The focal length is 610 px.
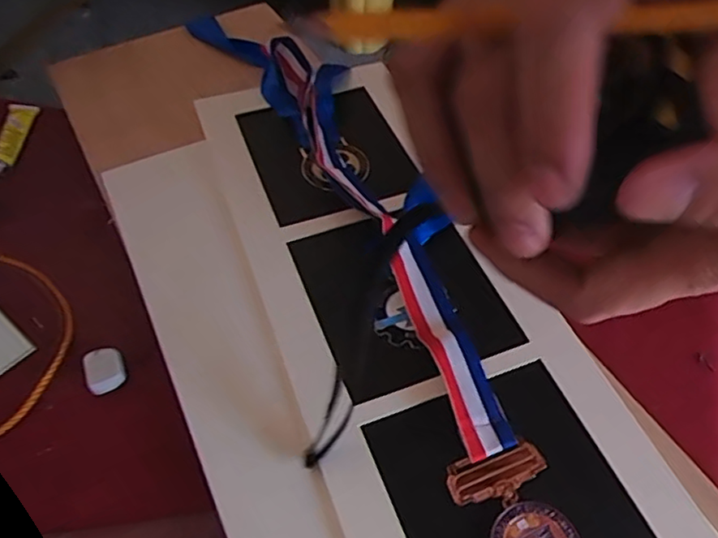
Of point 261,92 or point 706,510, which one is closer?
point 706,510

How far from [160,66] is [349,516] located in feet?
1.242

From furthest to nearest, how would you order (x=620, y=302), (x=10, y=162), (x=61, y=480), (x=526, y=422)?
(x=10, y=162) > (x=526, y=422) > (x=61, y=480) > (x=620, y=302)

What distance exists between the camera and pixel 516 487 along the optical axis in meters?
0.282

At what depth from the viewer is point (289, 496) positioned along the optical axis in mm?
318

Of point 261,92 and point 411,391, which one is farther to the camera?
point 261,92

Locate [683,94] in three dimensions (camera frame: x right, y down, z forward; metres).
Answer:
(0.088, -0.047, 0.165)

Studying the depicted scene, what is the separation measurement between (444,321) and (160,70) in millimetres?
312

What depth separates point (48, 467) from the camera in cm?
31.0

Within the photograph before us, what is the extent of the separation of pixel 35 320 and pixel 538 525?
30.1 centimetres

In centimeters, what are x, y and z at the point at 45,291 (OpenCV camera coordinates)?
(-19.1, 1.4, 37.0)

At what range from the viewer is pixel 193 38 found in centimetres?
51.7

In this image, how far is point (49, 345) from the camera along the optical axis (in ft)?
1.161

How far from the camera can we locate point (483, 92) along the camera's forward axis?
162mm

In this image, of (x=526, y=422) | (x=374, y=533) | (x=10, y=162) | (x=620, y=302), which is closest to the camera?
(x=620, y=302)

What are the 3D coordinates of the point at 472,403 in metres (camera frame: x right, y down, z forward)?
(0.057, 0.067, 0.303)

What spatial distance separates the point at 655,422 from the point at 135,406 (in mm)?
273

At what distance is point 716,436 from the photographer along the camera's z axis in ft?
0.993

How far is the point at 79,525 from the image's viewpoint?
290 millimetres

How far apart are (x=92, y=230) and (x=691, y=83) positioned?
1.187 feet

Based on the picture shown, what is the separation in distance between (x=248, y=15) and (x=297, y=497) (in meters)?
0.423

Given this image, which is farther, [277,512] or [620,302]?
[277,512]

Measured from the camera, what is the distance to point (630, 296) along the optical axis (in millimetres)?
188
